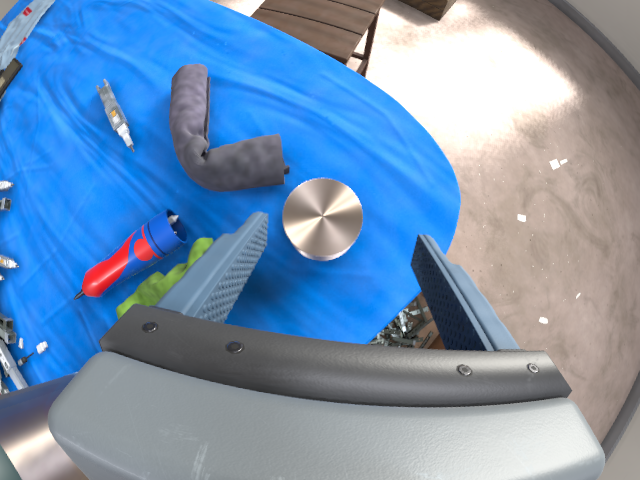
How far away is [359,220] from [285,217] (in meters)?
0.061

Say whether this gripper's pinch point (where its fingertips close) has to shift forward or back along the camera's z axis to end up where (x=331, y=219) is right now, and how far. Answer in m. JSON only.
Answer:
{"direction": "forward", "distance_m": 0.047}

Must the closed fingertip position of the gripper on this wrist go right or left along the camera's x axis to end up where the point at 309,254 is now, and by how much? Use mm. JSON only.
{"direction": "left", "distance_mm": 23}

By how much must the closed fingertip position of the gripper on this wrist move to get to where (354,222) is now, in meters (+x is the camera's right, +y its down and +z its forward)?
(0.014, -0.014, 0.047)

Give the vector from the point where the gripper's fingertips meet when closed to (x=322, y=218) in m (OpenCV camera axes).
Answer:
(-0.012, -0.018, 0.047)

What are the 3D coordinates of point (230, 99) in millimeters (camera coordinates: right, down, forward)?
(-102, -161, 320)

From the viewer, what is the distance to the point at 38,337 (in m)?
0.277

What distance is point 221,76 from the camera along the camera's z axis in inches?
12.80

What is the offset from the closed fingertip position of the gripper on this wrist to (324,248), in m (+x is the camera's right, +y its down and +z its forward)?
(-0.011, 0.007, 0.043)

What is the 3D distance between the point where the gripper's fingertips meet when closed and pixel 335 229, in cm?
4.7

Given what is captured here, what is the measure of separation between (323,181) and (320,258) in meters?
0.066

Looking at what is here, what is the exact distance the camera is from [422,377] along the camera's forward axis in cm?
6.7

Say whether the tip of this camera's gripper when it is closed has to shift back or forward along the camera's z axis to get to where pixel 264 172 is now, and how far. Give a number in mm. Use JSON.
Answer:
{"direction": "forward", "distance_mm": 61}

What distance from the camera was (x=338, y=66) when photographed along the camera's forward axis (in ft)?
1.072

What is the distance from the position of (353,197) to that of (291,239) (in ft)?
0.205

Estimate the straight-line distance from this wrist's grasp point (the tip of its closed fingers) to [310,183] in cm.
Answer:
7.4

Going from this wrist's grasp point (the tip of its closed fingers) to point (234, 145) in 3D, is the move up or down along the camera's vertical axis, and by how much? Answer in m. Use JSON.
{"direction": "up", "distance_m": 0.085}

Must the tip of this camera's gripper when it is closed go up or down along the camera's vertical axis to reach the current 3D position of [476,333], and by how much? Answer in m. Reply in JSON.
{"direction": "down", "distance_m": 0.036}

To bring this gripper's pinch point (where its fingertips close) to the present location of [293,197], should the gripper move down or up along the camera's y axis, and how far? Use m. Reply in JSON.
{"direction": "up", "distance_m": 0.035}

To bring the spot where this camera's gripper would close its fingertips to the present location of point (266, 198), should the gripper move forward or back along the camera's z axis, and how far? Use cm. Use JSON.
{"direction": "forward", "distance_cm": 9.5}
